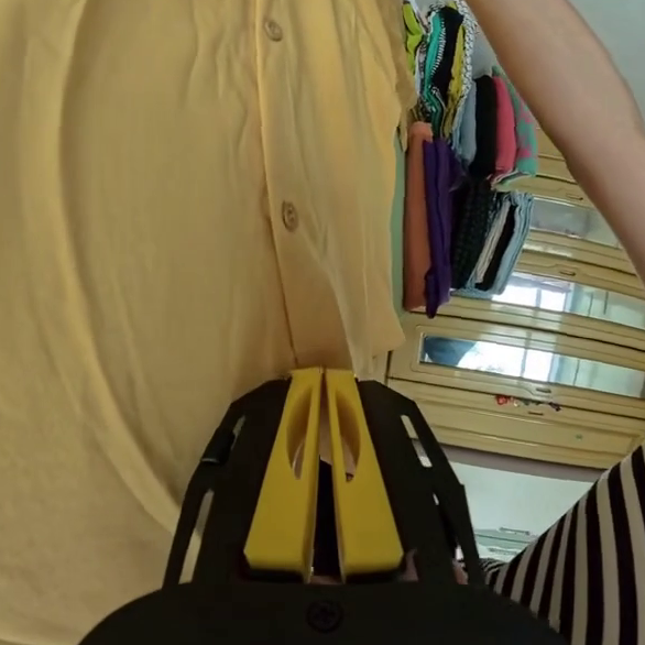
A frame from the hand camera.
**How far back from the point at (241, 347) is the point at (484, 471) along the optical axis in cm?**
126.5

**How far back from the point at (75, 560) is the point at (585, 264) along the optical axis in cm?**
109.0

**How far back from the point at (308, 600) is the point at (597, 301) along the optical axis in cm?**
111.3

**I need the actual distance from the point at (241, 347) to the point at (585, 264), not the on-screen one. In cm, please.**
164.0

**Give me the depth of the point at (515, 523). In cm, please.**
137.0

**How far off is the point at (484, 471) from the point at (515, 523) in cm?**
48.0

